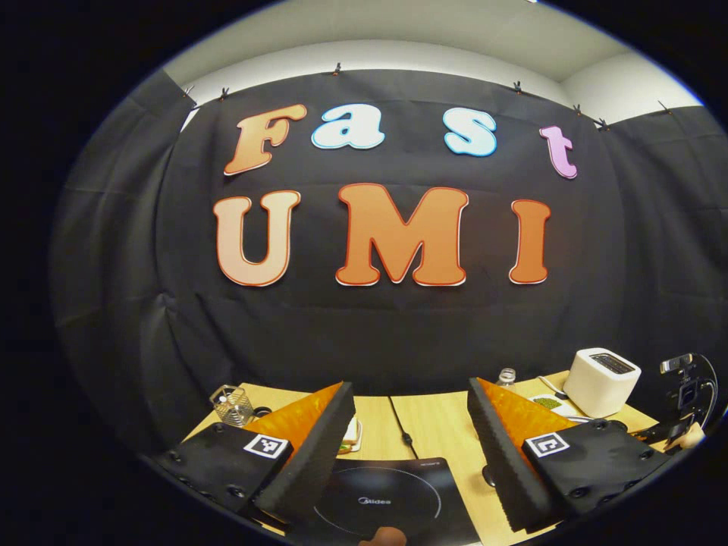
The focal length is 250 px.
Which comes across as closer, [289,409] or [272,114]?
[289,409]

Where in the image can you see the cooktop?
[391, 493]

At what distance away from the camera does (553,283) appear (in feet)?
2.047

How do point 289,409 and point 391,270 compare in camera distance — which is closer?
point 289,409

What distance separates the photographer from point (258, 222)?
66.5cm

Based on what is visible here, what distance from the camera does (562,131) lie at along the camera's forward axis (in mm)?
566

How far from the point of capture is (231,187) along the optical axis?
2.194 ft

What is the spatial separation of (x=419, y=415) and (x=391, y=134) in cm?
92.0

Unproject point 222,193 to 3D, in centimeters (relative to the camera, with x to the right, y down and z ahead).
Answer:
(-48.6, -29.3, 67.1)

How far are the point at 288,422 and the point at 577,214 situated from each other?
99.1 cm

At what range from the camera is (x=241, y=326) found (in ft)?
2.247

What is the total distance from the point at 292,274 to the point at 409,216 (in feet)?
1.218

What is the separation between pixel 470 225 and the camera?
62.8 centimetres

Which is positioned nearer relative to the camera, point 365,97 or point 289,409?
point 289,409

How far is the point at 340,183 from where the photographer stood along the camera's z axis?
647 millimetres

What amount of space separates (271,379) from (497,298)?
777mm

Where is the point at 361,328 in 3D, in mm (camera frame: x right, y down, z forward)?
(-11, 175, 656)

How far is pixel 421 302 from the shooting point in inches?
25.39
